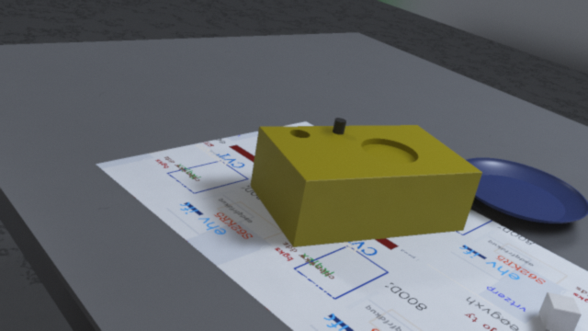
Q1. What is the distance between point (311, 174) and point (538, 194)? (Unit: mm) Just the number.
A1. 294

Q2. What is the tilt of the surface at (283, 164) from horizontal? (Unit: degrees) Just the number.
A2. 89

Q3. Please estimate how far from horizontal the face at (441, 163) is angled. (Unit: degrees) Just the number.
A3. 0

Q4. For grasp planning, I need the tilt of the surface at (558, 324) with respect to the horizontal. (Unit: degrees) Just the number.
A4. 90

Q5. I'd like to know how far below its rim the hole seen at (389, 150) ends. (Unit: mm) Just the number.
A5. 6

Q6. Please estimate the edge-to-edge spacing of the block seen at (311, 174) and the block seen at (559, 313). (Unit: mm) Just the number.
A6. 110

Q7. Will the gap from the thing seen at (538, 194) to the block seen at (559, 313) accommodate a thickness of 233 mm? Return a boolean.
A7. false

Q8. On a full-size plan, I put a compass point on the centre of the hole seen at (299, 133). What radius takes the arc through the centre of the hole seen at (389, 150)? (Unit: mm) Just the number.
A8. 78

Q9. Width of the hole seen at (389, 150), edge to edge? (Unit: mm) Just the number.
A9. 50

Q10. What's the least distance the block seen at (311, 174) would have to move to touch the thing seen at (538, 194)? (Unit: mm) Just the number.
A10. 34

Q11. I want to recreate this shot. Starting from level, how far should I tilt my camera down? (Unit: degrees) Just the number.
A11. 25

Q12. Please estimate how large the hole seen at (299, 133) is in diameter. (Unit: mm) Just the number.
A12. 18

